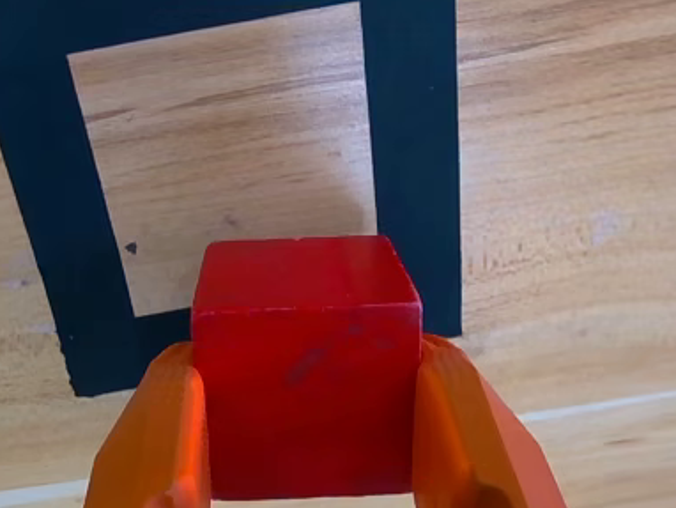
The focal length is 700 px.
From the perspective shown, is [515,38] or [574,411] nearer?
[515,38]

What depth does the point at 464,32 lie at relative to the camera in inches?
6.18

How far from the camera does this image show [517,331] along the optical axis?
0.610 feet

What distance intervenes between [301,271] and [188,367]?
29mm

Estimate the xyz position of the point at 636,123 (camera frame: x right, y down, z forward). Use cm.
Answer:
(6.7, -2.9, 17.0)

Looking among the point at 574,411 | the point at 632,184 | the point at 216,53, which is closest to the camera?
the point at 216,53

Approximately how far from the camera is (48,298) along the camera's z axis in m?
0.164

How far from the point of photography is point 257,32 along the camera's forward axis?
0.151 m

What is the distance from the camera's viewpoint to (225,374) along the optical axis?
0.123m

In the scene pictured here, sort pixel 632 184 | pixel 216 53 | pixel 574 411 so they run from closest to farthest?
pixel 216 53
pixel 632 184
pixel 574 411

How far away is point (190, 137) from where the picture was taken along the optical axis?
156mm

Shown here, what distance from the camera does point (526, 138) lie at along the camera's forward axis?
16.8cm

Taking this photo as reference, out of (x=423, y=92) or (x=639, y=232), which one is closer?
(x=423, y=92)

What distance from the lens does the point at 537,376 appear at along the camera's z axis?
7.55 inches

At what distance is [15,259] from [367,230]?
8.4 centimetres

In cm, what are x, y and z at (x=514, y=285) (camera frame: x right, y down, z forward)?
(4.4, 0.8, 18.1)

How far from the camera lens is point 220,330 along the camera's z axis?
0.395 ft

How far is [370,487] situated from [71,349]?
0.280ft

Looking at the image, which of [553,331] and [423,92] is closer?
[423,92]

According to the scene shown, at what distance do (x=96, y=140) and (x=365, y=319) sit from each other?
76 mm

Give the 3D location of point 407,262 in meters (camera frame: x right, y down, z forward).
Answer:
(0.017, 0.002, 0.175)

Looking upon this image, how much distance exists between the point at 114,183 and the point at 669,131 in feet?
0.421

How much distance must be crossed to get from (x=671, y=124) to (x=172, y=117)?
0.373ft
